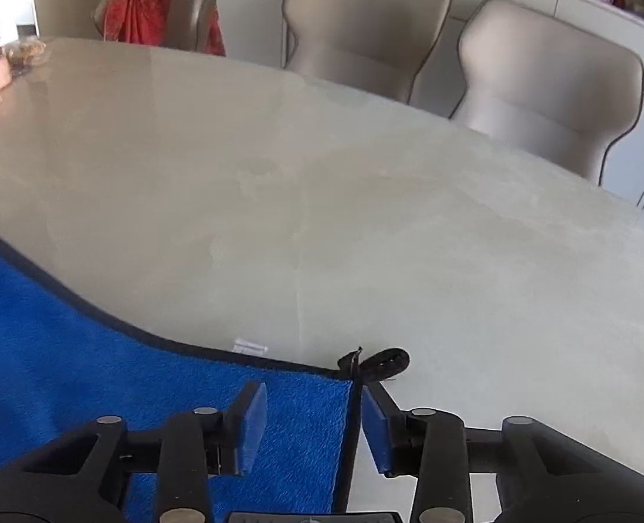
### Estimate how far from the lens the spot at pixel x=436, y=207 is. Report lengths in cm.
39.5 cm.

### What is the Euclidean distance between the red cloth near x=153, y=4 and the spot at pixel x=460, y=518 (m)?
1.365 m.

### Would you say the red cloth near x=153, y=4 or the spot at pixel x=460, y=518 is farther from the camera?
The red cloth near x=153, y=4.

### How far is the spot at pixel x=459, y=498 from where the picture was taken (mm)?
62 mm.

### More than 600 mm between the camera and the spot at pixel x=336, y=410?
No.

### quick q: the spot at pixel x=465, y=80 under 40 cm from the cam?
No.

